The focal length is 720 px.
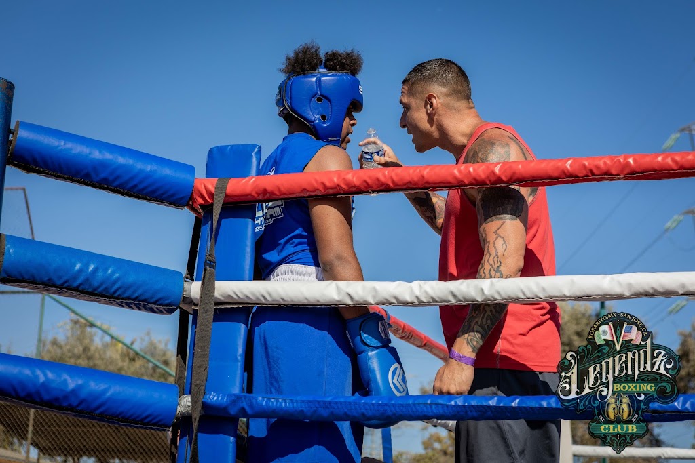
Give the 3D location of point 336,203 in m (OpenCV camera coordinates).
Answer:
(-0.04, -0.10, 2.49)

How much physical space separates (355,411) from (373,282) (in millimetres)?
375

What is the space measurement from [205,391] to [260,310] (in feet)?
1.26

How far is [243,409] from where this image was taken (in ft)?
6.96

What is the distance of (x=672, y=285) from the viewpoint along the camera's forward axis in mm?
1913

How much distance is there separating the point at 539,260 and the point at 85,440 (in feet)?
20.7

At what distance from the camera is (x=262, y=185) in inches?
88.9

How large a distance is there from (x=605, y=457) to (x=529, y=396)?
318 cm

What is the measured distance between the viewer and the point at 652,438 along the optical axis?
11.6 metres

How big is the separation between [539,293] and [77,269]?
1319 millimetres

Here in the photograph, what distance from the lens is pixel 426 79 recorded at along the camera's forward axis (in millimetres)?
3164

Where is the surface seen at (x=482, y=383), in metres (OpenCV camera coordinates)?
(0.47, 0.53, 2.52)

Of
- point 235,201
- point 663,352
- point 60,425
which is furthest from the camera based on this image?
point 60,425

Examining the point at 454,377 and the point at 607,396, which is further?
the point at 454,377

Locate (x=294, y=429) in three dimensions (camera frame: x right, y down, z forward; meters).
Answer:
(-0.17, 0.64, 2.33)

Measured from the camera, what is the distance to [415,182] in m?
2.16

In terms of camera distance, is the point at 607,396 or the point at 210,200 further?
the point at 210,200

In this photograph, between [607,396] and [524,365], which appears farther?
[524,365]

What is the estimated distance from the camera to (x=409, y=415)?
2.01 metres

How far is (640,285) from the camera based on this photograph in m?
1.94

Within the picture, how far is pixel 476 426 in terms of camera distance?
8.04 feet

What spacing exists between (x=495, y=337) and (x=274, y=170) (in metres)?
1.02

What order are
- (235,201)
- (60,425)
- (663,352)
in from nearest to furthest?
1. (663,352)
2. (235,201)
3. (60,425)
